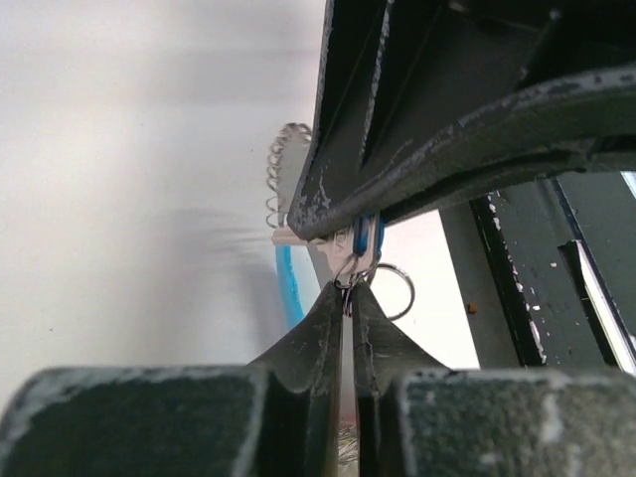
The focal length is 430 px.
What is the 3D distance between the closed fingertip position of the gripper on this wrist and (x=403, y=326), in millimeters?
136

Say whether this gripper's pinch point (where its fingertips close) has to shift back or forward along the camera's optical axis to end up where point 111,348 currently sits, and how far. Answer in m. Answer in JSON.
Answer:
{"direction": "forward", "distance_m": 0.119}

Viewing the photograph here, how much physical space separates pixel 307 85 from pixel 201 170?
12.9cm

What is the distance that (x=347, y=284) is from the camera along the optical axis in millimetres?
129

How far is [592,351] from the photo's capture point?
25.8 cm

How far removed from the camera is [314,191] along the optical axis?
132 millimetres

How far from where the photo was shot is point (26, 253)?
0.996 ft

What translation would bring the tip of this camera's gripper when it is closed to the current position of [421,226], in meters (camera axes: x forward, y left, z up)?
(0.164, -0.067, 0.028)

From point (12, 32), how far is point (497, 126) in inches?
19.99

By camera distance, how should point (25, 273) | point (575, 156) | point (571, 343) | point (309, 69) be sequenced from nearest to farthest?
point (575, 156) < point (571, 343) < point (25, 273) < point (309, 69)

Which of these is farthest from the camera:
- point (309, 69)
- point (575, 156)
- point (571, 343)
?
point (309, 69)

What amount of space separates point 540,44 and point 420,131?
0.112 ft

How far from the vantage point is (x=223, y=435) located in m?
0.031

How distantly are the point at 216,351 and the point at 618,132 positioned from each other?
0.797ft

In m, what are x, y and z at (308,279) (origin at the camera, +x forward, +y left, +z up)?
(0.289, 0.006, -0.028)

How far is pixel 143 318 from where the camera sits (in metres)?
0.278

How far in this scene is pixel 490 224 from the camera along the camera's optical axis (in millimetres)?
316

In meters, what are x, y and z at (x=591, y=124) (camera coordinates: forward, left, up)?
(0.069, -0.047, 0.019)

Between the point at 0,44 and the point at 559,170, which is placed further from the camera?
the point at 0,44

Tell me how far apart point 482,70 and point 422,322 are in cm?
20.8

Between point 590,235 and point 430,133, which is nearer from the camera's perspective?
point 430,133

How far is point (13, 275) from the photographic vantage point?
11.60 inches

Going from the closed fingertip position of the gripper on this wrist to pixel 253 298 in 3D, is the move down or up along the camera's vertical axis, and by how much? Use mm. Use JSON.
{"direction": "down", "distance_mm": 21}

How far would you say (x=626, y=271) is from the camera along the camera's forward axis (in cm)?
28.4

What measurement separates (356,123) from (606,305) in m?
0.252

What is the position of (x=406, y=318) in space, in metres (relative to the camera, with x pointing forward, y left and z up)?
(0.275, -0.058, -0.052)

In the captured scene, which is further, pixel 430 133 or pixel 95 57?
pixel 95 57
